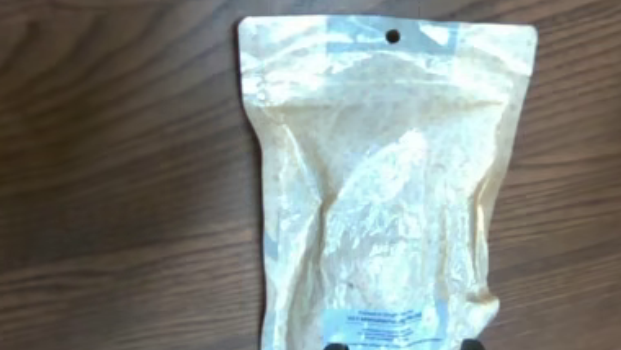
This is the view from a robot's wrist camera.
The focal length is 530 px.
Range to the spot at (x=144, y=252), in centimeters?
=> It's about 30.7 cm away.
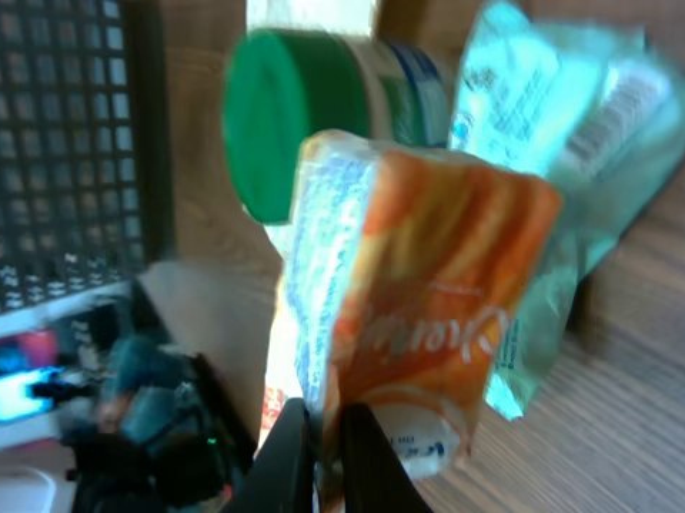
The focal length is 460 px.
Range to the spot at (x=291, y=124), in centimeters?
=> It's about 13.8 cm away.
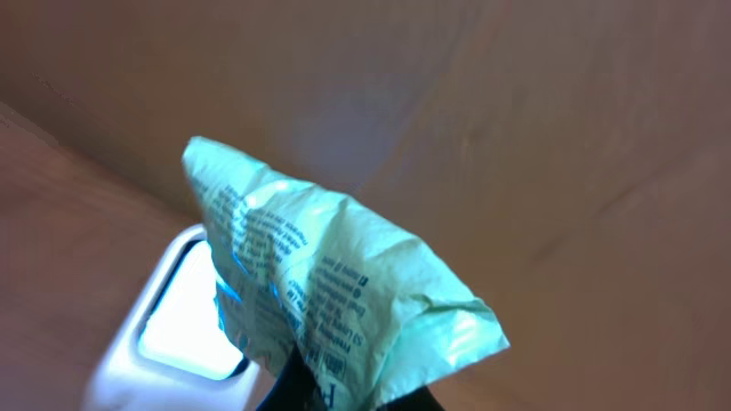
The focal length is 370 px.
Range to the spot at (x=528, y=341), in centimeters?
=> It's about 33.6 cm away.
